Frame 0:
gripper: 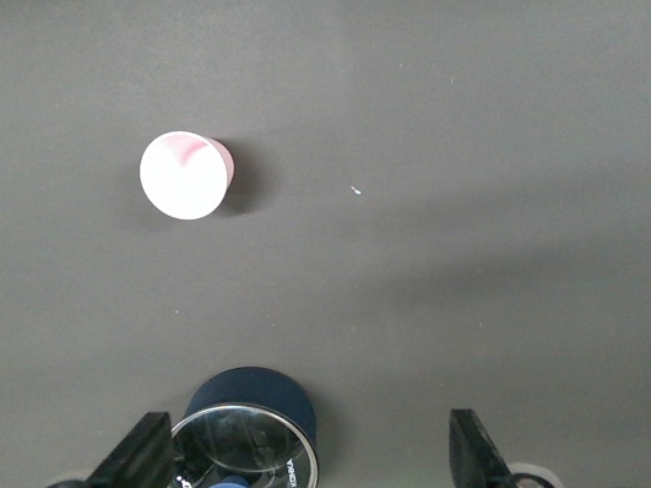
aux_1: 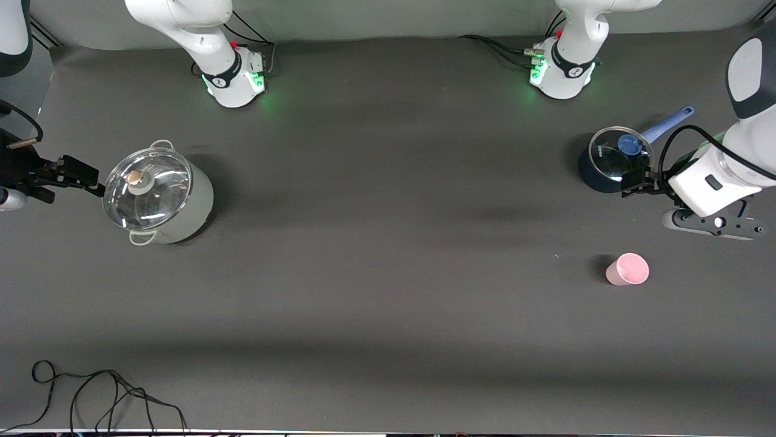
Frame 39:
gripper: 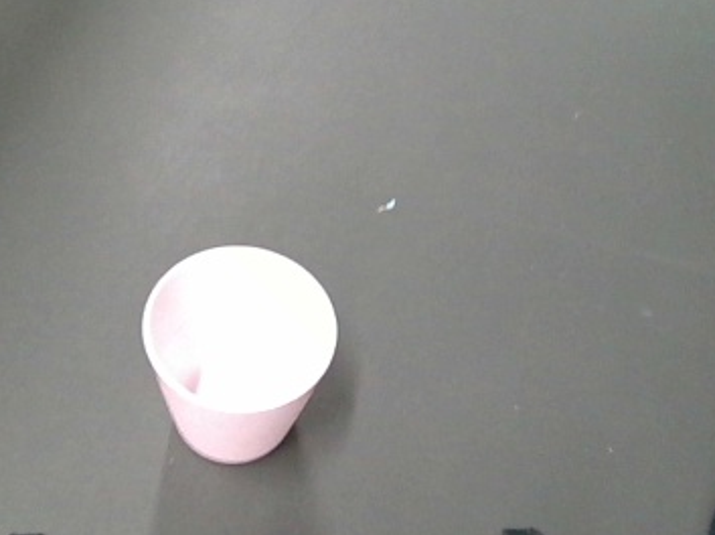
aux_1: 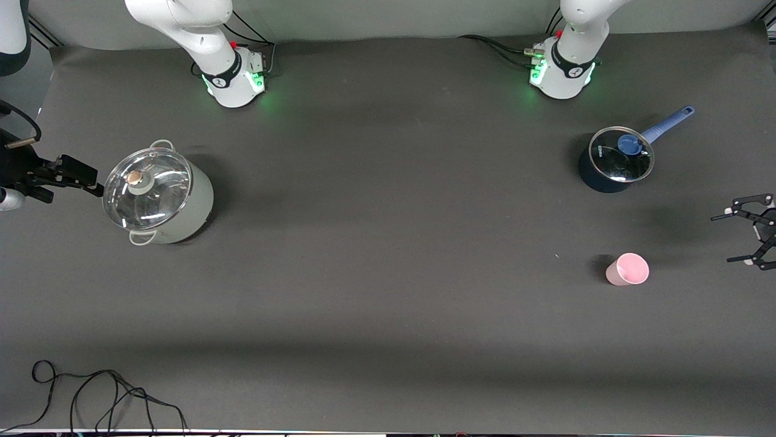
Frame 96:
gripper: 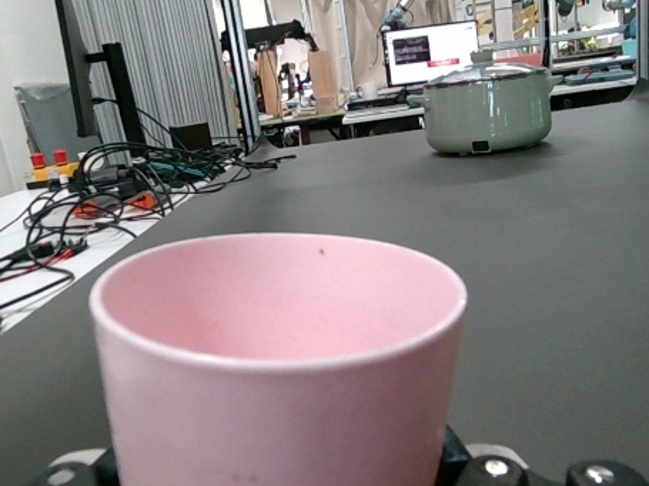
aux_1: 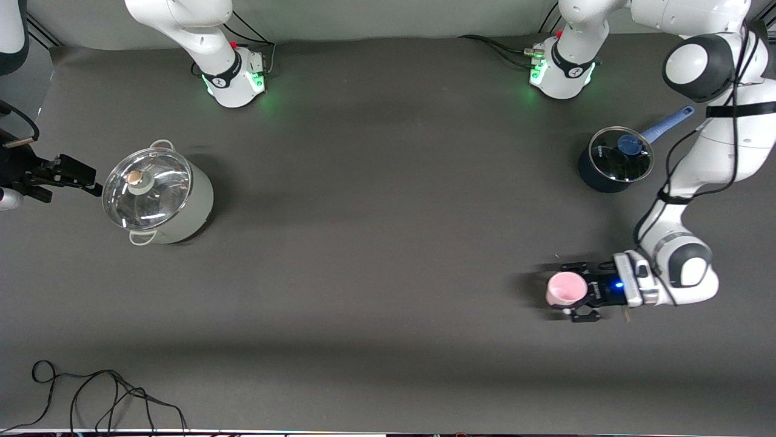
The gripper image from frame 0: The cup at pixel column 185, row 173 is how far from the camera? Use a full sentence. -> The cup at pixel column 185, row 173 is at a depth of 43.2 centimetres.
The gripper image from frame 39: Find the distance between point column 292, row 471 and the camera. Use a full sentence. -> Point column 292, row 471 sits 36.4 centimetres from the camera.
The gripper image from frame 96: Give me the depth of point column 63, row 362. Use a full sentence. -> The estimated depth of point column 63, row 362 from the camera is 41.7 centimetres.
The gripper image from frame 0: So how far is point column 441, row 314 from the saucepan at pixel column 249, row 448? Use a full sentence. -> Measured point to point, point column 441, row 314 and the saucepan at pixel column 249, row 448 are 26.3 centimetres apart.
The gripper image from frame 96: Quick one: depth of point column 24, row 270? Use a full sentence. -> Point column 24, row 270 sits 72.5 centimetres from the camera.
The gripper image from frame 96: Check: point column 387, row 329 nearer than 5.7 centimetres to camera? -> No.
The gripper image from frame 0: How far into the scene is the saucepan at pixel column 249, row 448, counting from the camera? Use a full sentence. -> The saucepan at pixel column 249, row 448 sits 52.2 centimetres from the camera.
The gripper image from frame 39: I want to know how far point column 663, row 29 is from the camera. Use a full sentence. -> Along the camera's viewing axis, point column 663, row 29 is 61.1 centimetres out.
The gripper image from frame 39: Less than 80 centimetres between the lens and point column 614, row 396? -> Yes.
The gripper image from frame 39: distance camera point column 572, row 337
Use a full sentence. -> From where the picture was taken, point column 572, row 337 is about 43.4 centimetres away.
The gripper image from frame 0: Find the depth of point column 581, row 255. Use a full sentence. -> The depth of point column 581, row 255 is 51.8 centimetres.
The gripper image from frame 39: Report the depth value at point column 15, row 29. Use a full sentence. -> The estimated depth of point column 15, row 29 from the camera is 49.8 centimetres.
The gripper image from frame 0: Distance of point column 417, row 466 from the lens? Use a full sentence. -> In camera coordinates, point column 417, row 466 has a depth of 59.6 centimetres.
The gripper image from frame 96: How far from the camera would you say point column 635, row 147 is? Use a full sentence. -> The camera is separated from point column 635, row 147 by 90.2 centimetres.
